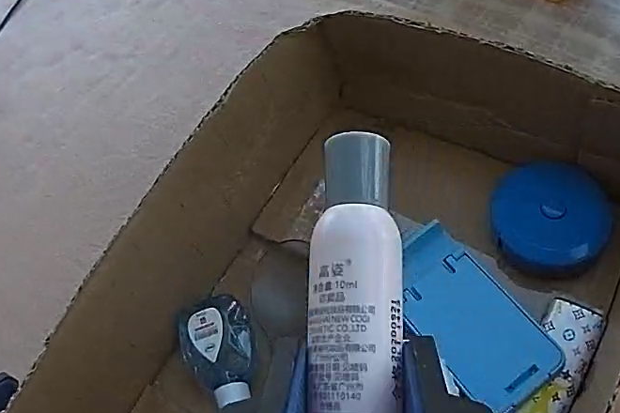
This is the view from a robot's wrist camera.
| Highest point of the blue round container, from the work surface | 2.1 cm |
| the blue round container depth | 21.7 cm |
